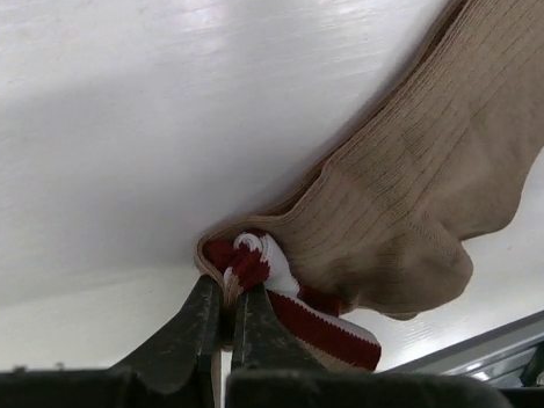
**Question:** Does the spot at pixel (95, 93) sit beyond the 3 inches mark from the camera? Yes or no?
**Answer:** Yes

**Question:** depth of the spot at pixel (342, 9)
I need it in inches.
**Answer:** 4.6

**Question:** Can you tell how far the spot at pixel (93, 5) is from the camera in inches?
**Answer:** 3.7

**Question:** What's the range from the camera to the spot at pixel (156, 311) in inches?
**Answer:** 6.2

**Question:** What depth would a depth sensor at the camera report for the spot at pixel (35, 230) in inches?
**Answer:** 4.8

